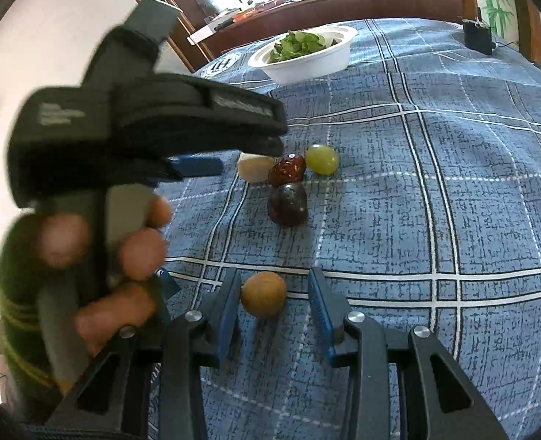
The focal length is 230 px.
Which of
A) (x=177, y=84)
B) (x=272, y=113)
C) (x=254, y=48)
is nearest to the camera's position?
(x=177, y=84)

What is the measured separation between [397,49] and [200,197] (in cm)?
34.5

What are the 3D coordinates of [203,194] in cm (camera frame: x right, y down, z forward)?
(-6.5, -2.5, 21.1)

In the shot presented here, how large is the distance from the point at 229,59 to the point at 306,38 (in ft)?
1.223

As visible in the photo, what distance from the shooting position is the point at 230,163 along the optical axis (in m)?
0.217

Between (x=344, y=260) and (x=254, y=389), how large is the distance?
9.2cm

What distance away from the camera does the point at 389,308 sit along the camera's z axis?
97mm

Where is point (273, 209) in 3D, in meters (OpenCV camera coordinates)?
(0.002, -0.006, 0.145)

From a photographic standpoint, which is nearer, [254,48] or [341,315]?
[341,315]

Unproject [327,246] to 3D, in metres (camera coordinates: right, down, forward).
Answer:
(0.034, 0.016, 0.132)

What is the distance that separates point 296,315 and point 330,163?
0.102 meters

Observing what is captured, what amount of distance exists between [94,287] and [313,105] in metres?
0.236

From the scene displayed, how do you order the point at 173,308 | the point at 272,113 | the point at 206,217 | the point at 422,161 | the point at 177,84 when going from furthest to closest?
the point at 206,217
the point at 173,308
the point at 422,161
the point at 272,113
the point at 177,84

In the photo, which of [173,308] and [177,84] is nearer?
[177,84]

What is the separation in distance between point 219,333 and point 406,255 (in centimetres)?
10.1

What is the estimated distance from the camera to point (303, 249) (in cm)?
13.8

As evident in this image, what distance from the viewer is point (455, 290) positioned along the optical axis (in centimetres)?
8.3

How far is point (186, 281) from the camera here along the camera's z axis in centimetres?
16.4

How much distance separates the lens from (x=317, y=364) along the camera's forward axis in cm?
9.8

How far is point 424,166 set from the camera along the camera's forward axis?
0.126 m

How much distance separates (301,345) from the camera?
0.352 feet

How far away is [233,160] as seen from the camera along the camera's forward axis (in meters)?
0.218
